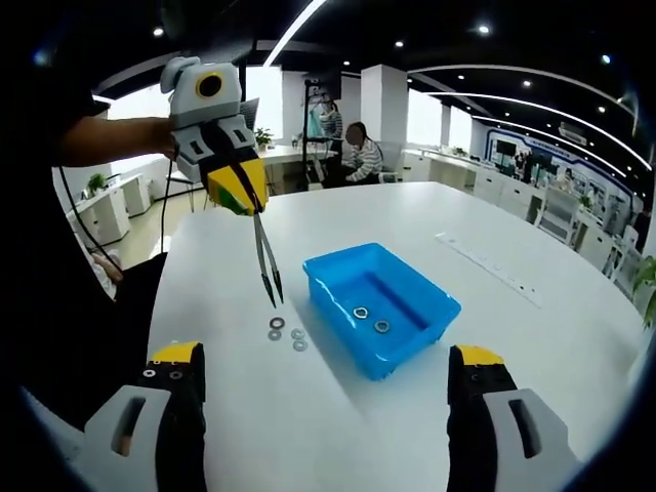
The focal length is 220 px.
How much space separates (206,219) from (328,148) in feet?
6.475

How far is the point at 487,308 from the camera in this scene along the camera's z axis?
26.1 centimetres

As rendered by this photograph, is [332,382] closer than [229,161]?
No

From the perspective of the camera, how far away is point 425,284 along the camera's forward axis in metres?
0.245

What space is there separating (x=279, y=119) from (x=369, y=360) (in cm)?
446.9

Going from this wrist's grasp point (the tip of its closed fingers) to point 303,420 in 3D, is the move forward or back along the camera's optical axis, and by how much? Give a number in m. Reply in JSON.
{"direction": "forward", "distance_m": 0.023}

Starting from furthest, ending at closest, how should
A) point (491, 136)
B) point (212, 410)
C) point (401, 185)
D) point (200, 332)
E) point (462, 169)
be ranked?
point (491, 136) > point (462, 169) > point (401, 185) > point (200, 332) > point (212, 410)

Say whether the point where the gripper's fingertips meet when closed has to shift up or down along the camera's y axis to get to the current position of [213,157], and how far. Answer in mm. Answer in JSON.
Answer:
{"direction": "up", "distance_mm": 141}

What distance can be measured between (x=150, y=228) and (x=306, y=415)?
3291 mm

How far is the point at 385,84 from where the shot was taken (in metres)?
3.147

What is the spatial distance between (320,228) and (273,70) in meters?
4.447

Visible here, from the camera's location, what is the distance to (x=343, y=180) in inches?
87.58

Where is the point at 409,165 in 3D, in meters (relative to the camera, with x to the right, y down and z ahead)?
(1.276, -1.353, 3.085)

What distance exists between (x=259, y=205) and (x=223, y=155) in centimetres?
6.2

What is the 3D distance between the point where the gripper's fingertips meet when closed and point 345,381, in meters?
0.093

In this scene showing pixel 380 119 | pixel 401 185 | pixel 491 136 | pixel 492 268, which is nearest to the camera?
pixel 492 268

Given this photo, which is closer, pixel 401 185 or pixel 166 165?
pixel 401 185

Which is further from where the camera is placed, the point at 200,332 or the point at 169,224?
the point at 169,224

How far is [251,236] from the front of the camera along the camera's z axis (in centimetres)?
45.0

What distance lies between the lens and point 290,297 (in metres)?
0.293

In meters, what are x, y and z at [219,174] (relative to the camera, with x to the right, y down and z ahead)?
(-0.085, -0.059, 0.146)

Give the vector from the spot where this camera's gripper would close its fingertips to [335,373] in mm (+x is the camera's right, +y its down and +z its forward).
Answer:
(3, 63, 69)

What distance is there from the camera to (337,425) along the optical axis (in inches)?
5.70

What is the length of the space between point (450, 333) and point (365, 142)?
2.134m

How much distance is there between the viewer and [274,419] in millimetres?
147

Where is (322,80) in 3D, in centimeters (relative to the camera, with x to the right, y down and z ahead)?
(-5.7, -145.7, 143.3)

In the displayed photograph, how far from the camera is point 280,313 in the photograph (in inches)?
10.52
